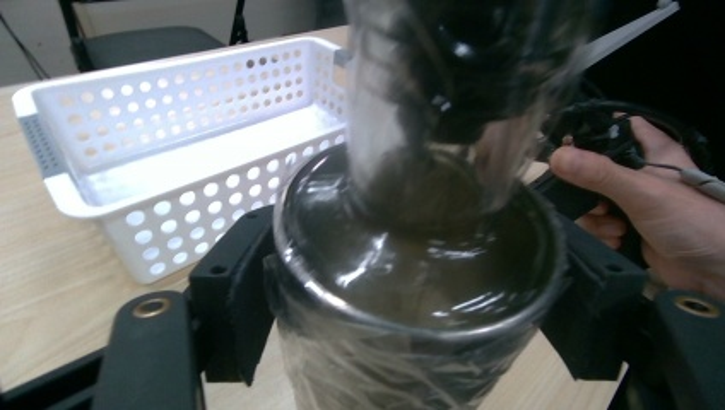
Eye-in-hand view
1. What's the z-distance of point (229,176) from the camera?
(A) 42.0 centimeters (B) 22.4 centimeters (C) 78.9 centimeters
(B) 22.4 centimeters
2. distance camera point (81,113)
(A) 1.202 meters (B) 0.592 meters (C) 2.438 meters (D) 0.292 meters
(D) 0.292 meters
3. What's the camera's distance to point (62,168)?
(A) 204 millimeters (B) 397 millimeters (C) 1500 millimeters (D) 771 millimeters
(A) 204 millimeters
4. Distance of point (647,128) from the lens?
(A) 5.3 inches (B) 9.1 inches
(B) 9.1 inches
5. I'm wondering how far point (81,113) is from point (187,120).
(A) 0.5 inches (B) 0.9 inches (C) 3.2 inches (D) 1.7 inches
(C) 3.2 inches
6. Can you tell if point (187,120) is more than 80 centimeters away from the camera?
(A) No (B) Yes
(A) No
